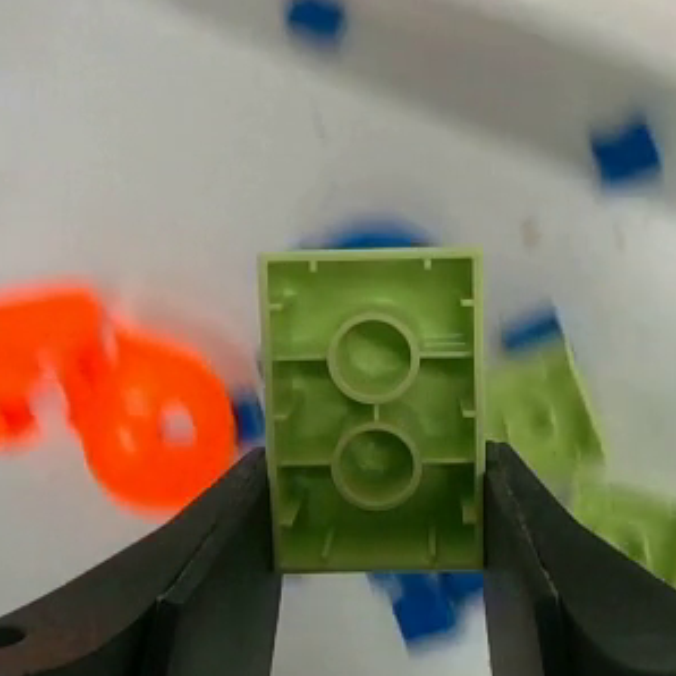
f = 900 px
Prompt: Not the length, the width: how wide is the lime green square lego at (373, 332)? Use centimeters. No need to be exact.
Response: about 3 centimeters

